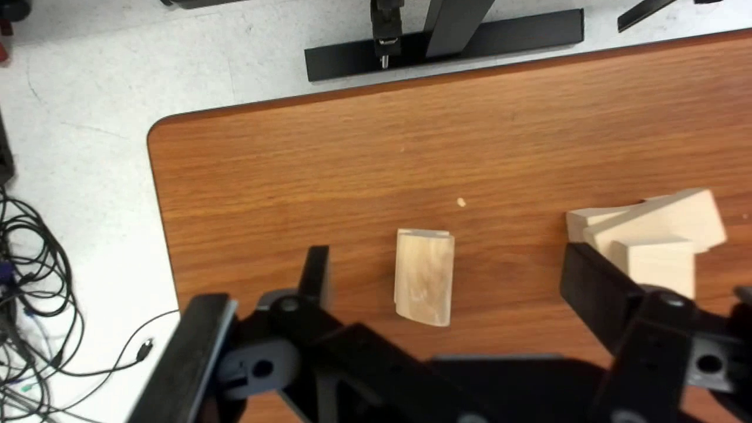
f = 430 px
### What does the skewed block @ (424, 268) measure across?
Close to 3.5 cm.

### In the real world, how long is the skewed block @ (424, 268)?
Around 5.4 cm long.

